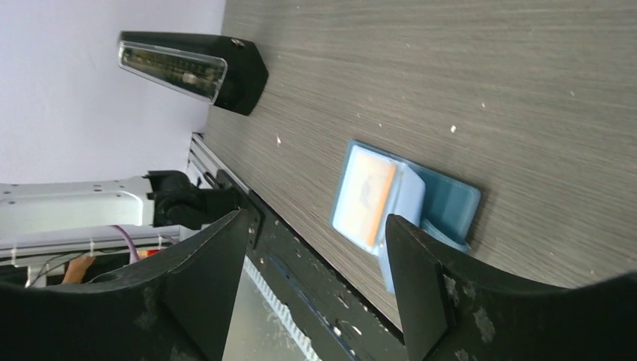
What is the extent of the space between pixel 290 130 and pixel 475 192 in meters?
0.28

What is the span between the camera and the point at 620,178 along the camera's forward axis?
18.6cm

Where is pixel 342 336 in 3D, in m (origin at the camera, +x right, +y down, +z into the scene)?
(0.026, 0.175, 0.367)

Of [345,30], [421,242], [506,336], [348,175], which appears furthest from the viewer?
[345,30]

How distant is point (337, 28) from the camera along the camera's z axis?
385 millimetres

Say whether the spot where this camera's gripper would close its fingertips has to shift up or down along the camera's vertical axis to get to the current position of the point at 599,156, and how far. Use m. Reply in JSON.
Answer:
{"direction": "up", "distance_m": 0.032}

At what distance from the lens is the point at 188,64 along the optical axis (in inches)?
18.48

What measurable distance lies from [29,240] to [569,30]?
93.7cm

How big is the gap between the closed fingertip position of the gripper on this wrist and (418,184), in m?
0.13

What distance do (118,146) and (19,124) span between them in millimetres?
162

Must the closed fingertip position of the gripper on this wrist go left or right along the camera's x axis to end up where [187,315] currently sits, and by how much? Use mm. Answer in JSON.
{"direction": "left", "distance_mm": 31}

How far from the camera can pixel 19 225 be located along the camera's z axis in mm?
392

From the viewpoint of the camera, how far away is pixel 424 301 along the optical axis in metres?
0.09

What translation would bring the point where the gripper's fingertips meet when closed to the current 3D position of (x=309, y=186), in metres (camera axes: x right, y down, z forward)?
(-0.012, -0.011, 0.274)

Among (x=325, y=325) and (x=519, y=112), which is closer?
(x=519, y=112)

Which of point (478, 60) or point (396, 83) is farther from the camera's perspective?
point (396, 83)

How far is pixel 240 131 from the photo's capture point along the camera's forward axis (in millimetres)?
594

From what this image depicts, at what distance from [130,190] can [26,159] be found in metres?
0.35

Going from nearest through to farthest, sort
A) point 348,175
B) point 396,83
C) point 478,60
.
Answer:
point 478,60 < point 396,83 < point 348,175

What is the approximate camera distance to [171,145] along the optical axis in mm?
778

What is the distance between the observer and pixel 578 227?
7.92 inches

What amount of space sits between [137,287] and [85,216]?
0.46 meters

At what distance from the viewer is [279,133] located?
485 mm

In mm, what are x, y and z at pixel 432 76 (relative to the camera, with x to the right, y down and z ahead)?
(98, -93, 284)

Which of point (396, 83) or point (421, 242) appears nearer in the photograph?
point (421, 242)

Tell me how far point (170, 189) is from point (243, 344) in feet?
0.96

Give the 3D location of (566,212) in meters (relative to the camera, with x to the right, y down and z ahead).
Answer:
(0.158, 0.020, 0.206)
